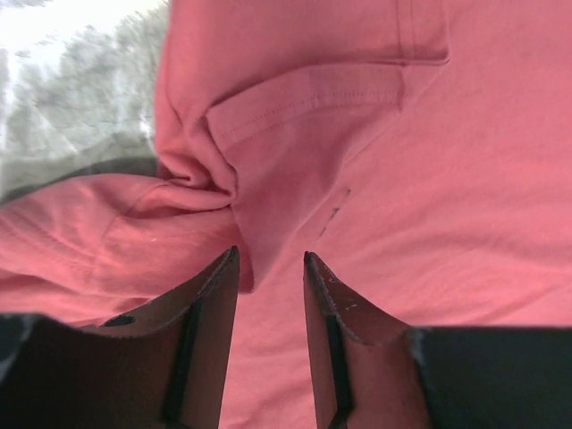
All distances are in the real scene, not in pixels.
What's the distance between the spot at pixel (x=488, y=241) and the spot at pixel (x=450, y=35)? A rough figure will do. 15 cm
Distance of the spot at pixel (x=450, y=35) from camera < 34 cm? Yes
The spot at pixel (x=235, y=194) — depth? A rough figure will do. 17 cm
